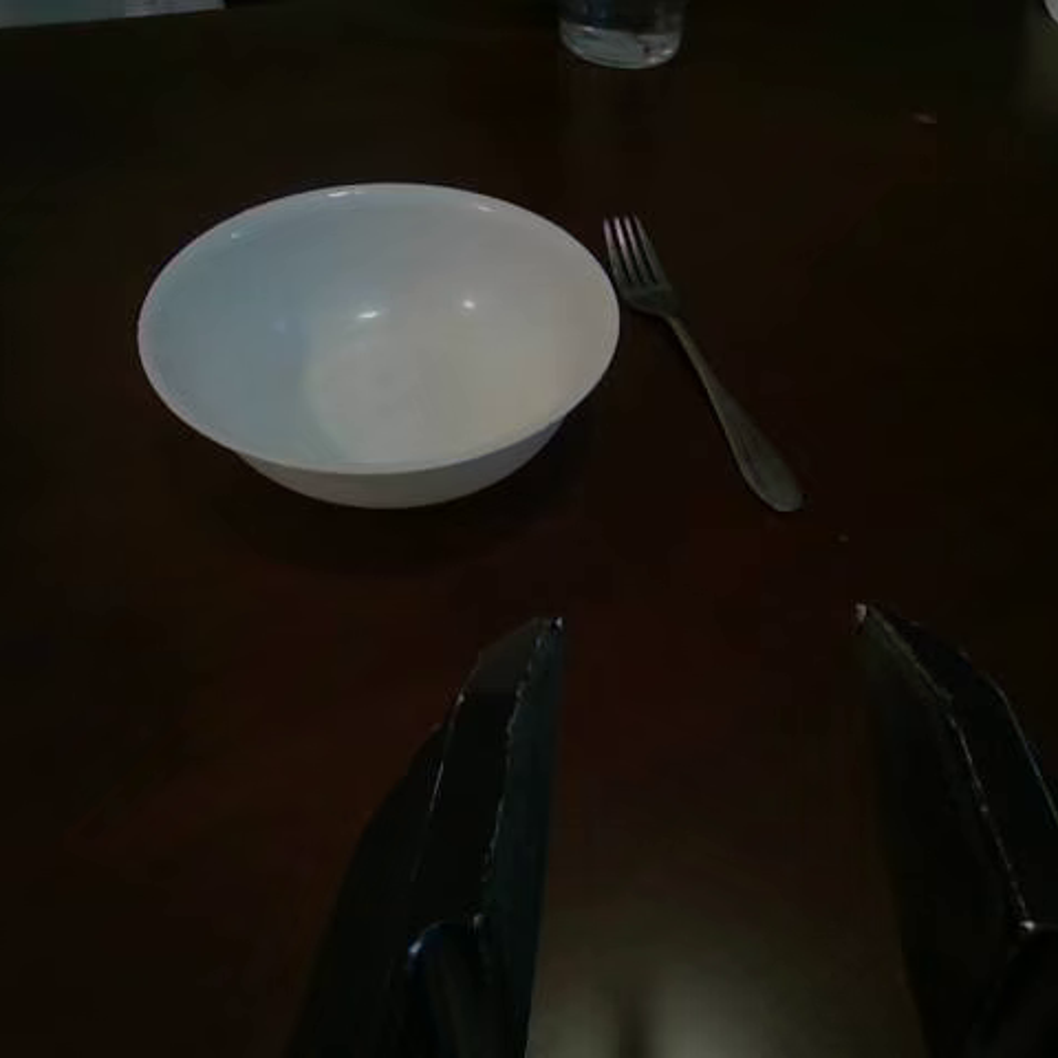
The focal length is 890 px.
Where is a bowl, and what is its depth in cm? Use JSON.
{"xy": [378, 340], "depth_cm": 33.0}
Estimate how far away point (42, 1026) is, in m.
0.202
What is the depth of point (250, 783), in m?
0.234
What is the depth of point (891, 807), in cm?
9.2
